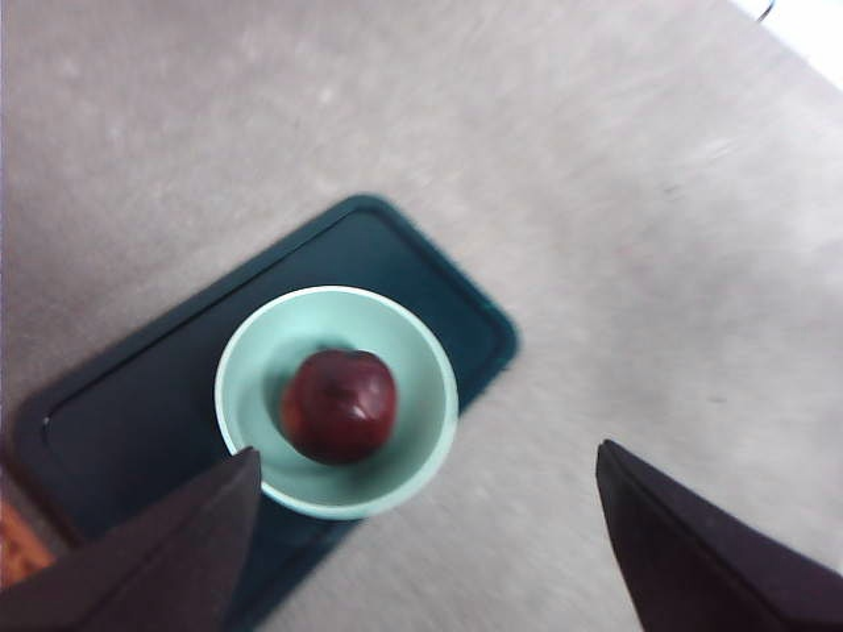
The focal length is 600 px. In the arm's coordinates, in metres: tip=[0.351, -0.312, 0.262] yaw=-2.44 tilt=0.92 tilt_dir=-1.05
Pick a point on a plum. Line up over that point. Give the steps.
Plum: at (339, 407)
Spot straight below the gripper: (333, 596)
Gap right in the picture ≈ -0.010 m
Gap up in the picture ≈ 0.080 m
Picture right, in the arm's axes = (cos(yaw), sin(yaw)) = (cos(-2.44), sin(-2.44)) = (-0.764, -0.645)
Picture up, in the arm's axes = (-sin(yaw), cos(yaw)) = (0.645, -0.764)
Move = gap right × picture right + gap up × picture up = -0.010 × (-0.764, -0.645) + 0.080 × (0.645, -0.764) = (0.059, -0.055) m
New position = tip + move = (0.351, -0.312) + (0.059, -0.055) = (0.410, -0.367) m
Length of the move = √(0.059² + (-0.055)²) = 0.081 m
Lined up before the move (within 0.02 m)? 0.081 ≥ 0.02, so no
